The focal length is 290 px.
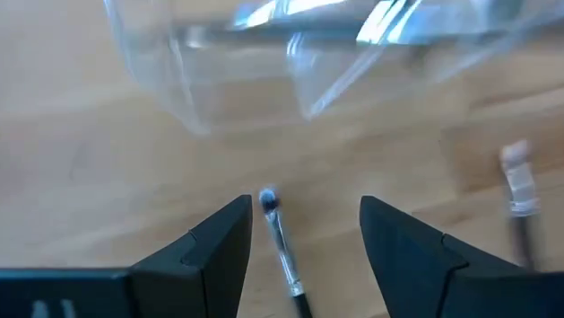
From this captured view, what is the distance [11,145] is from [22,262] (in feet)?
0.17

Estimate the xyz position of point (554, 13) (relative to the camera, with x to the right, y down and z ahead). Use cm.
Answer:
(15.3, -8.2, 16.1)

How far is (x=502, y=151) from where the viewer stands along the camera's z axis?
0.15 meters

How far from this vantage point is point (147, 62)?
0.14m

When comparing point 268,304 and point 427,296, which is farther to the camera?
point 268,304

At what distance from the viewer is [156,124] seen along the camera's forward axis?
5.31 inches

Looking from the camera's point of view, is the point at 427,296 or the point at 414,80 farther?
the point at 414,80

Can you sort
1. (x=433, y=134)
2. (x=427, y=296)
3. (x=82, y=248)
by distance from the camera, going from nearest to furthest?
(x=427, y=296), (x=82, y=248), (x=433, y=134)

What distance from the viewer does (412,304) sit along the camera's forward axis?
0.236 feet

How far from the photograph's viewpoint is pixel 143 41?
13.6 centimetres

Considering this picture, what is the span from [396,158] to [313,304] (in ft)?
0.27

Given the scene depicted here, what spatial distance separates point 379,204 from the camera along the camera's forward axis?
99mm

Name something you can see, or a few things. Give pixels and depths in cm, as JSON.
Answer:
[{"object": "holder", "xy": [291, 63], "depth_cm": 14.3}, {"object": "thin brush", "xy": [282, 248], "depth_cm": 13.8}]

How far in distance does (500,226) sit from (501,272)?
0.391 ft

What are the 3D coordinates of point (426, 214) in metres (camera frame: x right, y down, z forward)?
(0.074, 0.028, 0.147)

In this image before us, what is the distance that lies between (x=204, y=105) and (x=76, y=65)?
0.198 feet

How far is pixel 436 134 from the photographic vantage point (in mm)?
150

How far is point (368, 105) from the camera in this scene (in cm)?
14.6
